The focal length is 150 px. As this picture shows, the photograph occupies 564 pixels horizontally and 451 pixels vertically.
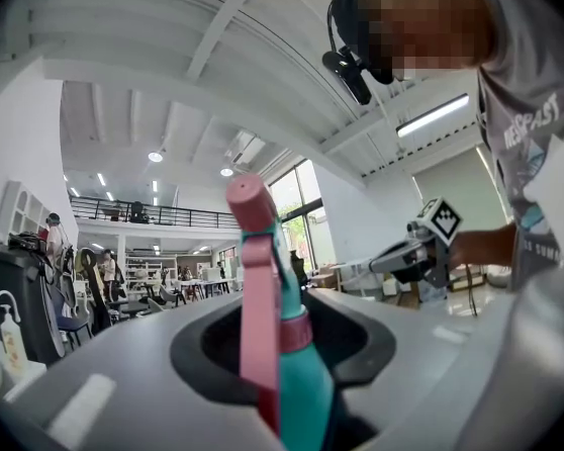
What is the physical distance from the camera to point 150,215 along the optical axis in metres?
5.07

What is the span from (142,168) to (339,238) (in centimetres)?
889.7

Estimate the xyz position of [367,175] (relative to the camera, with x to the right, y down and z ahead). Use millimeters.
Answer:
(2149, -1225, 3418)

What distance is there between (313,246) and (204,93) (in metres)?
4.89

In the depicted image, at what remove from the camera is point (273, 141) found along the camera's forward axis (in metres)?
1.66

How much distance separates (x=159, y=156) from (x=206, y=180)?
2953 millimetres

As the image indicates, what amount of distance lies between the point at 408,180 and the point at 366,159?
3.921 feet

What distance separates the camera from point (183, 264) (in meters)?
7.30

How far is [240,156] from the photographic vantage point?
4900 millimetres

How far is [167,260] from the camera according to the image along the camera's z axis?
581.2 cm

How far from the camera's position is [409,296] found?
241.9 cm

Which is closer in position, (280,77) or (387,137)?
(280,77)

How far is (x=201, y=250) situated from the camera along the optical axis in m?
7.83

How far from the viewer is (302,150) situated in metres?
1.91

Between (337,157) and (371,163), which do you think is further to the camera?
(371,163)

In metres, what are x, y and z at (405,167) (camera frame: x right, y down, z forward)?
(2.844, -1.276, 2.789)

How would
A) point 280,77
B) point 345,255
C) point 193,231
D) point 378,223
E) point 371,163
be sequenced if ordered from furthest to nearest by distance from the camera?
point 193,231 > point 345,255 > point 378,223 > point 371,163 > point 280,77

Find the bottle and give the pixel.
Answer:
[299, 382]
